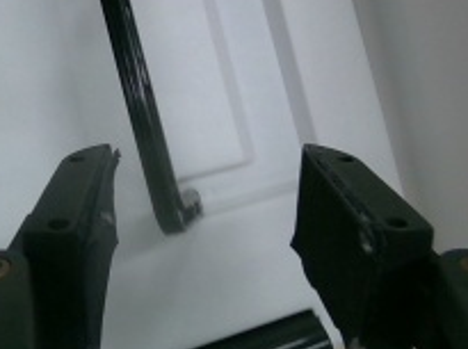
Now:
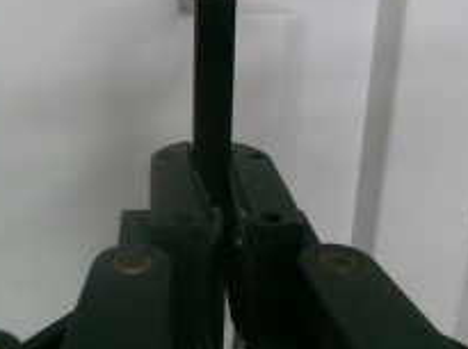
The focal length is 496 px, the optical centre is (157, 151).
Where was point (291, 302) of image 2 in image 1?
on the gripper
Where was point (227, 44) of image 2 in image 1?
moved
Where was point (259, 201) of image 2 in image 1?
on the gripper
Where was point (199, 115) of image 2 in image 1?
moved
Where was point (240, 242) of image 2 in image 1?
on the gripper
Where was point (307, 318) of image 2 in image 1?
on the gripper
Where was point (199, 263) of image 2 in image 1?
on the gripper
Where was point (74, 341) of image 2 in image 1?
on the gripper
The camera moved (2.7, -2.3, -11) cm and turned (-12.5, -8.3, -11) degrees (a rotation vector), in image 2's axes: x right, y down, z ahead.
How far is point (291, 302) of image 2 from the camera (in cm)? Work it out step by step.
Match in image 1: it moves with the camera, so can't triangulate
Depth by eye ~ 8.0 cm
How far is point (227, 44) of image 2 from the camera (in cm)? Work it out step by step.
Match in image 1: it moved, so can't triangulate
Depth by eye ~ 9.0 cm
